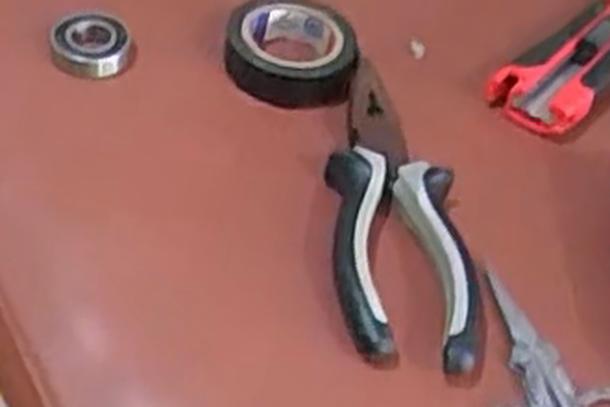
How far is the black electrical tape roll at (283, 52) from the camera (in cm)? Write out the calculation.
Edge pixels: (223, 52), (360, 52)
Physical size across the view: about 5.9 cm
Size in the image = 360 - 223 = 137 px
Focal length: about 1080 px
Distance = focal length * physical size / size in the image = 1080 * 5.9 / 137 = 46.5 cm
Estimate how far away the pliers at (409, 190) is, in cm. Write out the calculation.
Edge pixels: (361, 60), (470, 377)
Physical size across the view: about 12.8 cm
Size in the image = sqrt((470 - 361)^2 + (377 - 60)^2) = 335 px
Distance = focal length * physical size / size in the image = 1080 * 12.8 / 335 = 41.3 cm
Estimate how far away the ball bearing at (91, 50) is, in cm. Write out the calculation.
Edge pixels: (49, 46), (134, 46)
Physical size across the view: about 3.6 cm
Size in the image = 134 - 49 = 85 px
Distance = focal length * physical size / size in the image = 1080 * 3.6 / 85 = 45.7 cm
